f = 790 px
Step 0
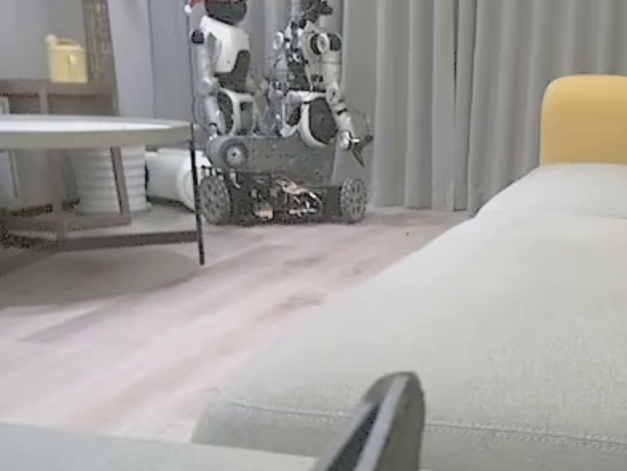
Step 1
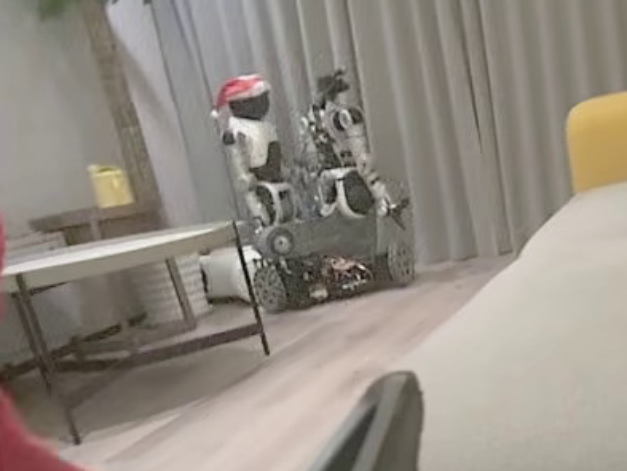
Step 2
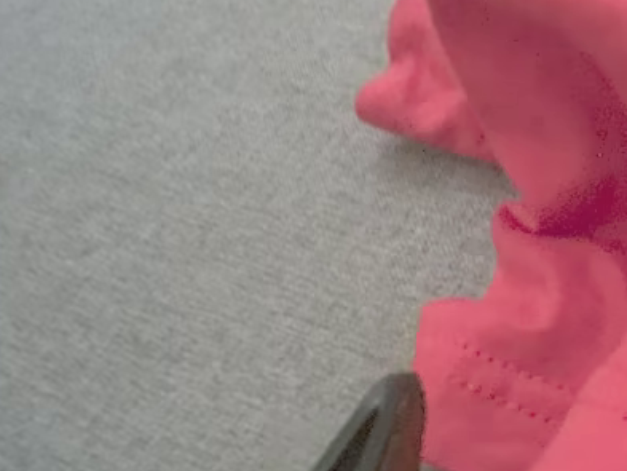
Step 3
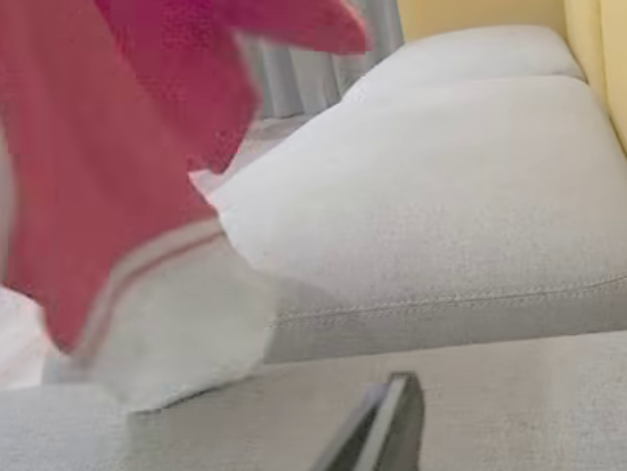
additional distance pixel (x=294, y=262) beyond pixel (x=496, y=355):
28 cm.
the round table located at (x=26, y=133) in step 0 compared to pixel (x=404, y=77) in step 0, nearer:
The round table located at (x=26, y=133) in step 0.
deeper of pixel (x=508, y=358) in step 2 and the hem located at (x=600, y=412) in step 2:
Pixel (x=508, y=358) in step 2.
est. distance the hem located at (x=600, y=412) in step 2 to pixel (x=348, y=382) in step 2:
5 cm.
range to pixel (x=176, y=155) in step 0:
393 cm.
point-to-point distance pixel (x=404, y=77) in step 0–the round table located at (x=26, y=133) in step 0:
209 cm.
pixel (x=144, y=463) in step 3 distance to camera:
40 cm.
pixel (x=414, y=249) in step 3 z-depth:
70 cm.
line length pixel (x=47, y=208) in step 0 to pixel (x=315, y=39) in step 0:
130 cm.
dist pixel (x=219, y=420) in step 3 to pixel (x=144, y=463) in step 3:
4 cm.
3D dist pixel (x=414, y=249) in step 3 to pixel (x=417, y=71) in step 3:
128 cm.
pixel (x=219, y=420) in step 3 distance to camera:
43 cm.
